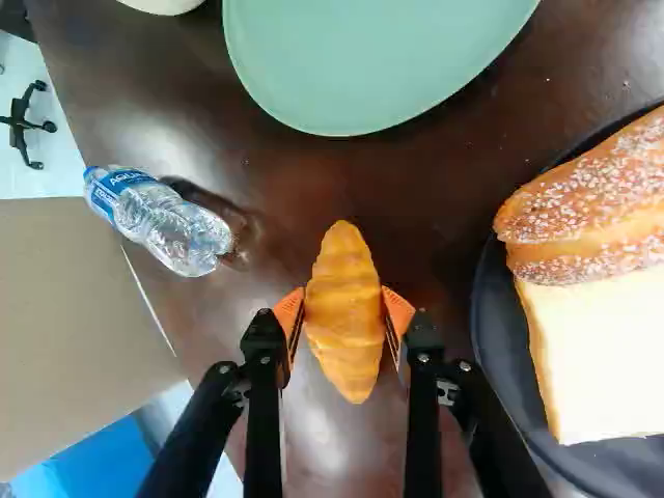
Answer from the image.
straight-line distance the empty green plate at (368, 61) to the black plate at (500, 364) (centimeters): 23.6
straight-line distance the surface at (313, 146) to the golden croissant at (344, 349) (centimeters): 16.5
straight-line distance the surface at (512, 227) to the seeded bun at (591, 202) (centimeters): 3.1
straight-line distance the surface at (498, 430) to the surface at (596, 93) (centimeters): 19.8
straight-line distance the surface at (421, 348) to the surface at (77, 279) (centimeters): 65.1
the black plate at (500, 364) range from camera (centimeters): 16.7
